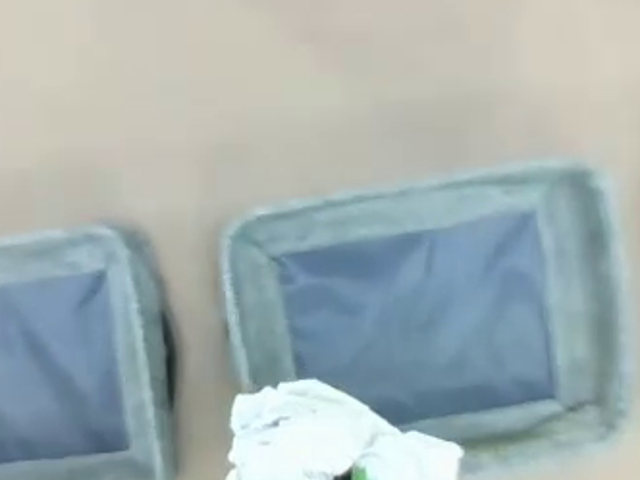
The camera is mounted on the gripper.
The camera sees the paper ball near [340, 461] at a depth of 13.4 cm.
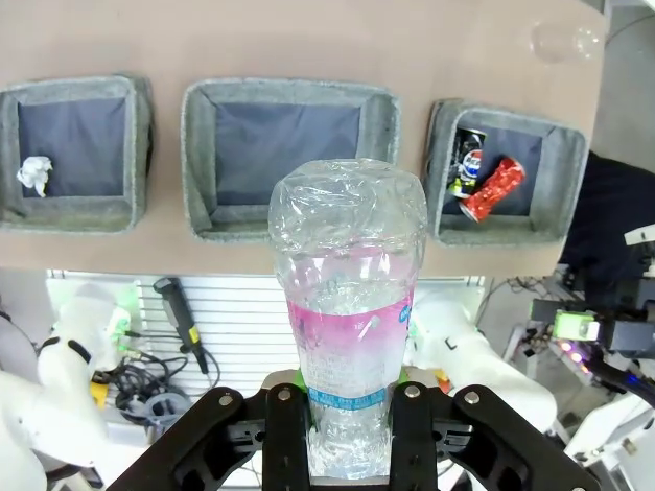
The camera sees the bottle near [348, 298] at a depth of 9.1 cm.
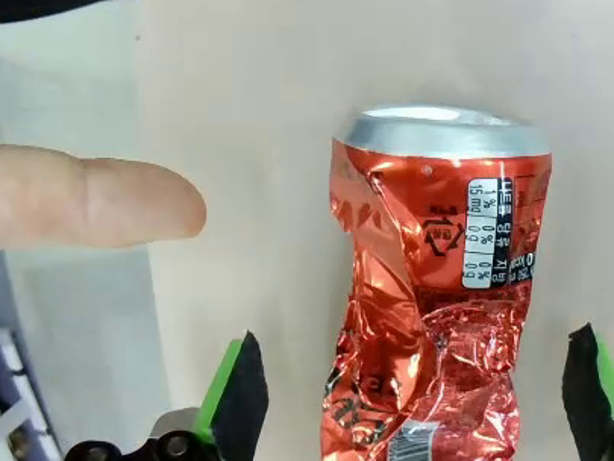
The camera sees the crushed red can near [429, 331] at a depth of 11.6 cm.
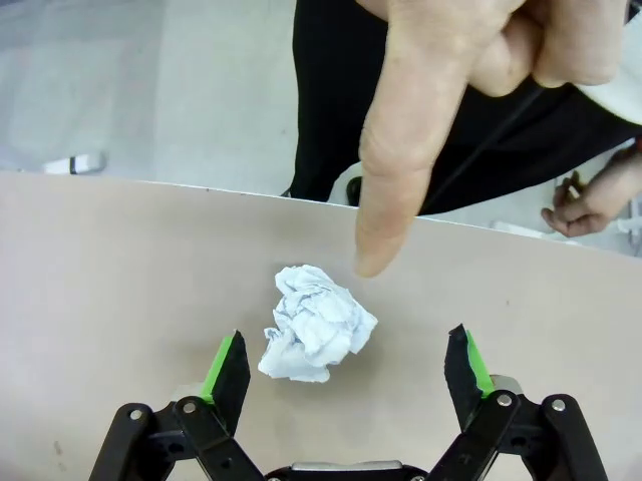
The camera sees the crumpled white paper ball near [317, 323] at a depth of 15.7 cm.
